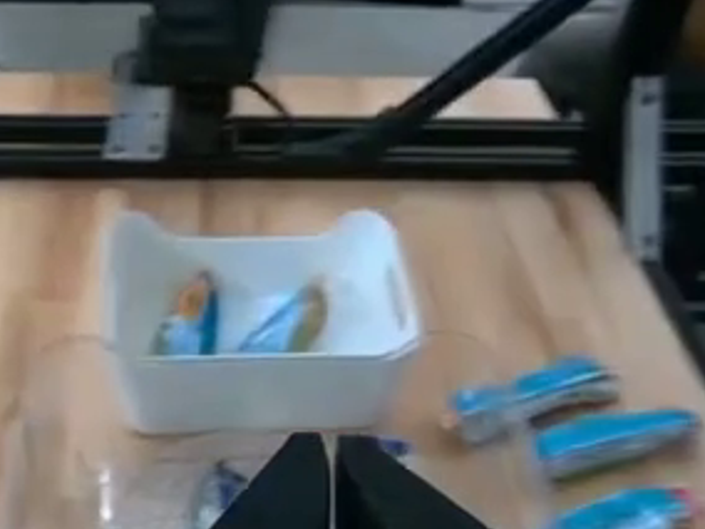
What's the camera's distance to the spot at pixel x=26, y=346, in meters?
About 0.545 m

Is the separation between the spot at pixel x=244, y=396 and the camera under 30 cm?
Nope

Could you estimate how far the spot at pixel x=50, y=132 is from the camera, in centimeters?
About 72.2 cm

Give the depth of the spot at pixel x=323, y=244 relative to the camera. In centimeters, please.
About 58.9 cm

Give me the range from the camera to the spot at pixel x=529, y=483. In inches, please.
About 20.4 in

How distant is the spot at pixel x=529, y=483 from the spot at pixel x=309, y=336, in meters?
About 0.175 m

